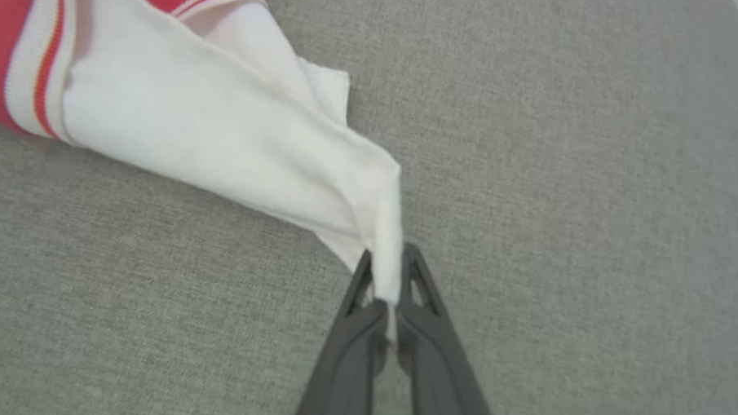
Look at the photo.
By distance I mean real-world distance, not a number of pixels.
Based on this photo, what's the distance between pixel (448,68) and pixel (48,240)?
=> Just about 17.5 cm.
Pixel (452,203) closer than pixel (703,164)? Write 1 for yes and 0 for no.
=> 1
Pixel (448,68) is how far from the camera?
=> Approximately 19.1 cm.
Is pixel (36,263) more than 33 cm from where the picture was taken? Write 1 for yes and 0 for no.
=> 0
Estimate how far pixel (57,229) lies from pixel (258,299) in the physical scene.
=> Roughly 7.4 cm.
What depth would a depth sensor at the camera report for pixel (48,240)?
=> The depth is 13.8 cm.
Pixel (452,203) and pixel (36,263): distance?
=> Approximately 15.2 cm.
